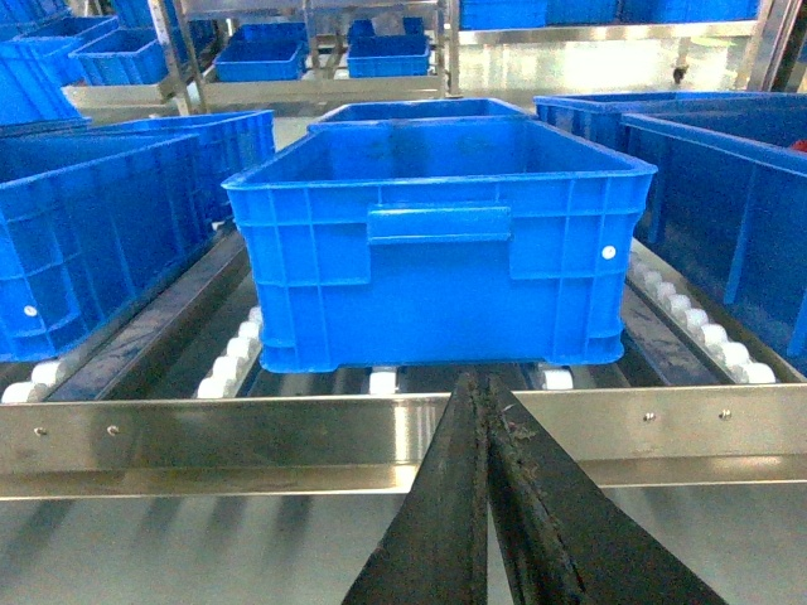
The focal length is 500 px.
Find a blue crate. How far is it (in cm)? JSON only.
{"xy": [458, 240], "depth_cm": 35.5}
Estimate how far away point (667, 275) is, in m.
0.659
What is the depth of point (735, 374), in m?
0.436
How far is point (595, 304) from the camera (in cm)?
39.9
